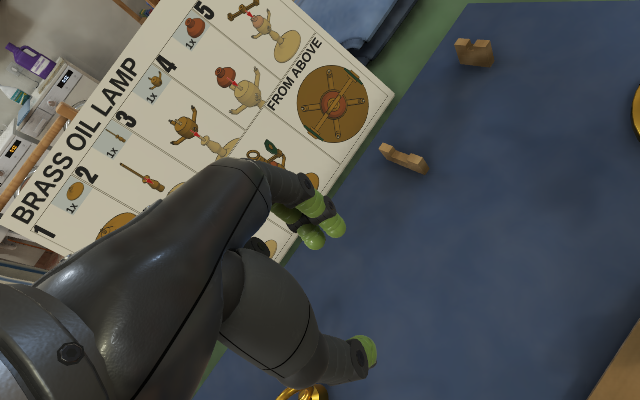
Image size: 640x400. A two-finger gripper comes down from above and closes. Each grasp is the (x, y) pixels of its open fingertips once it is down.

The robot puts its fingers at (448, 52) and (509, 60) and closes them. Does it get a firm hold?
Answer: Yes

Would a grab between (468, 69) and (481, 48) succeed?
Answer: Yes

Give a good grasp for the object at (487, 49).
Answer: [[455, 75], [497, 40]]

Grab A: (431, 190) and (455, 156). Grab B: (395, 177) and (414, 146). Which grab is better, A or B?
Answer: B

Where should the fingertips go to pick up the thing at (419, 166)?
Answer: [[397, 172], [412, 150]]

